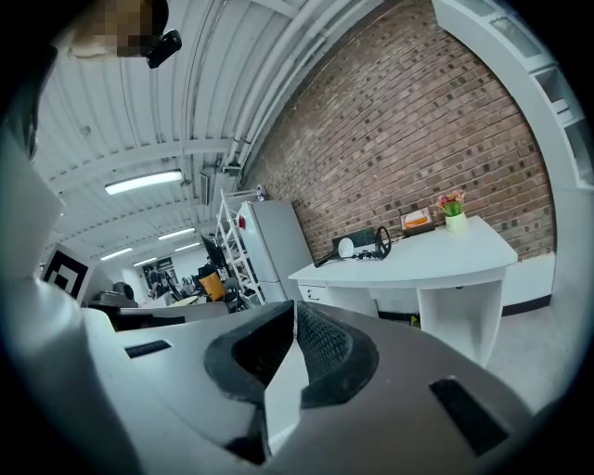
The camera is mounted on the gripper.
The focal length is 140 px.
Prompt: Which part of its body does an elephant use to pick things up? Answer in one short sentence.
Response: An elephant picks things up with its trunk.

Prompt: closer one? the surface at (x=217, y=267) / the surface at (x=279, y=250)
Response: the surface at (x=279, y=250)

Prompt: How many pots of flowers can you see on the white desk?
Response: Just one pot

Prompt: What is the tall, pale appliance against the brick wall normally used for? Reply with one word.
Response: Refrigeration

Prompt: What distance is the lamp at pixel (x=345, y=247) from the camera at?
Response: around 90 cm

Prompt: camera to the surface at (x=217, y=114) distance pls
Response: around 133 cm

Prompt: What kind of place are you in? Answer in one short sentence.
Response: I'm in an open indoor workspace that looks like an office or lab.

